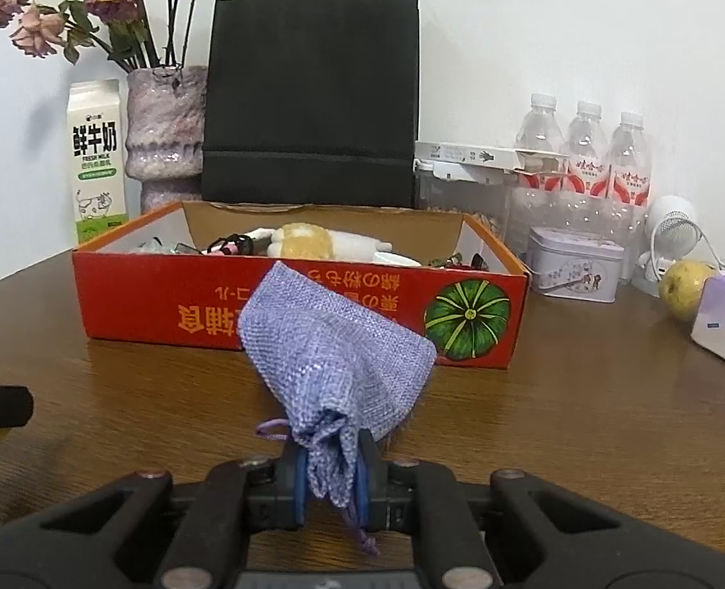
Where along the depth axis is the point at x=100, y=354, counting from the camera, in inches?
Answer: roughly 12.2 inches
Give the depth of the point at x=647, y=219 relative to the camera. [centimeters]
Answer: roughly 53.6 centimeters
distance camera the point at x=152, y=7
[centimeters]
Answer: roughly 58.8 centimeters
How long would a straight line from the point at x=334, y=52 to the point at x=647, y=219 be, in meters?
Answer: roughly 0.436 meters
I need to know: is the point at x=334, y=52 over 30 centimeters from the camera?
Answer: yes
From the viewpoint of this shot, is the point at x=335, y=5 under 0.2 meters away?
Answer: no
